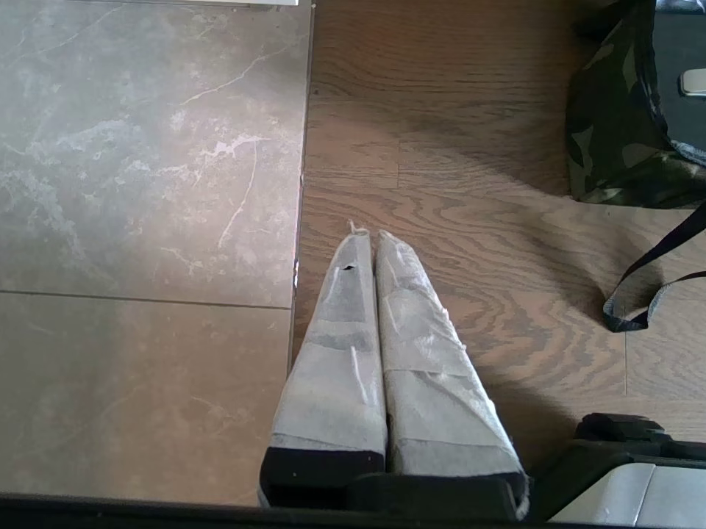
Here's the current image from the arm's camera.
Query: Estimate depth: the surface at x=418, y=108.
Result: 67.3 centimeters.
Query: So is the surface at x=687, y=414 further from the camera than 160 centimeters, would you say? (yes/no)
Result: No.
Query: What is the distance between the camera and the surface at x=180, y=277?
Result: 61.9 centimeters.
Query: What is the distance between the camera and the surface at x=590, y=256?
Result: 65.6 centimeters.
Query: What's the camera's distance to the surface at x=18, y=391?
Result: 59.4 centimeters.
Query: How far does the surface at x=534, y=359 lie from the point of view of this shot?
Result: 63.4 centimeters.
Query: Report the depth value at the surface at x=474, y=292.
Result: 64.1 centimeters.
